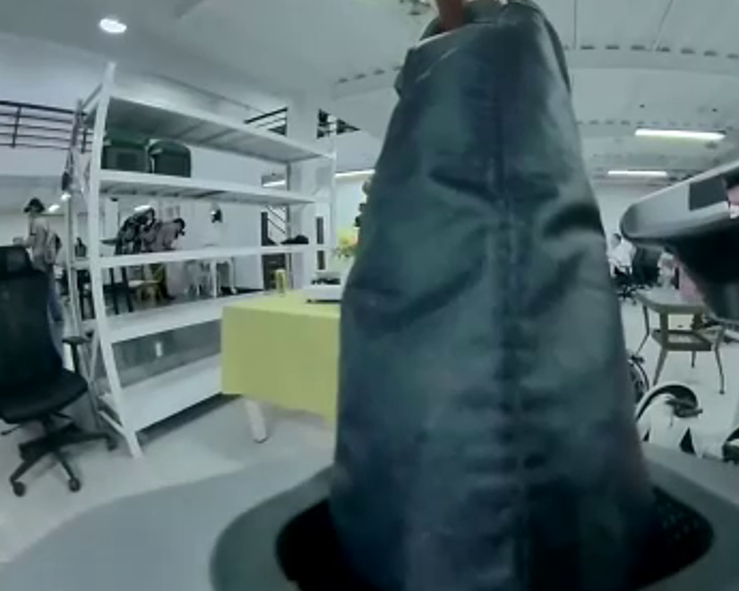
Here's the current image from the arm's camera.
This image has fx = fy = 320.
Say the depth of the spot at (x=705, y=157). Approximately 270cm.
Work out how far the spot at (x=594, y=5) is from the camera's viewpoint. The camera is 144cm from the spot at (x=594, y=5).
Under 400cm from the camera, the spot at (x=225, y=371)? yes
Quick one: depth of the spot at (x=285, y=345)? Maybe 137cm.
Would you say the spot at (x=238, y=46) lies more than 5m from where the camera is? no
